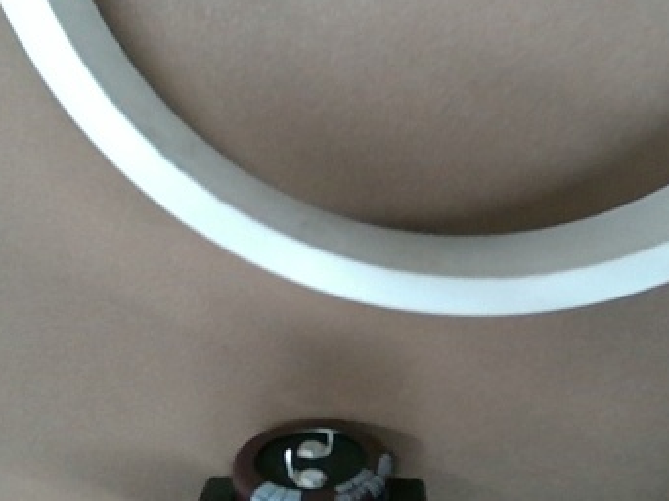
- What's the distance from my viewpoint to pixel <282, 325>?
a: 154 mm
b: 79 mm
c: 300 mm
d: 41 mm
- a: 154 mm
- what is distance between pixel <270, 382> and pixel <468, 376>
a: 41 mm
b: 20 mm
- a: 41 mm
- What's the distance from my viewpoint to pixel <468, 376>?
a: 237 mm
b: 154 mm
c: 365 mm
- b: 154 mm
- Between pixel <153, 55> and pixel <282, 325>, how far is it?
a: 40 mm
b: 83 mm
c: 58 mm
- c: 58 mm
